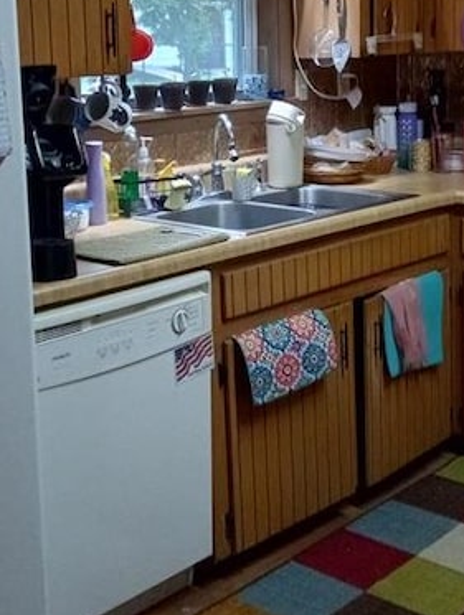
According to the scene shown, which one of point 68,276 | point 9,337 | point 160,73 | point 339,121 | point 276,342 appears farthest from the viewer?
point 339,121

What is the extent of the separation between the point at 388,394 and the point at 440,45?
1.38 m

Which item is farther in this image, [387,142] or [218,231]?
[387,142]

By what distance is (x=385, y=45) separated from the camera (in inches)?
143

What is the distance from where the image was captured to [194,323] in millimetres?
2540

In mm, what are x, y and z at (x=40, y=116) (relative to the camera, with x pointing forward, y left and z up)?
(2334, 442, 441)

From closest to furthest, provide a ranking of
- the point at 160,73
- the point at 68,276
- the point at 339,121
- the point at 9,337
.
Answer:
the point at 9,337 → the point at 68,276 → the point at 160,73 → the point at 339,121

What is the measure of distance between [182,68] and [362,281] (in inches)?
37.1

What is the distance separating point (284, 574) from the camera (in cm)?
283

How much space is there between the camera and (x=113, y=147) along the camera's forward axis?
3.06m

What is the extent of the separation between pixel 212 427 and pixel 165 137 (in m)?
1.03

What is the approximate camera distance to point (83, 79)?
2.94 meters

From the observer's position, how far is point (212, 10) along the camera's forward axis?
341cm

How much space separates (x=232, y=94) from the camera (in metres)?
3.43

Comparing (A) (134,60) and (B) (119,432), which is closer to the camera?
(B) (119,432)

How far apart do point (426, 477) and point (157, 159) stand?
4.33 feet

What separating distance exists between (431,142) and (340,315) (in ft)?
3.75

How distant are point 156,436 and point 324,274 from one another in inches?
27.8

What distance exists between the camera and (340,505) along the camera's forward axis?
10.5 ft

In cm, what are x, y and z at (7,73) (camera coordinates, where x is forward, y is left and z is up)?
(178, 40, 41)

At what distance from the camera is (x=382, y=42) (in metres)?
3.62

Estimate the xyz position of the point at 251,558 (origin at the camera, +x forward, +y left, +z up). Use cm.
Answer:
(291, -5, -67)
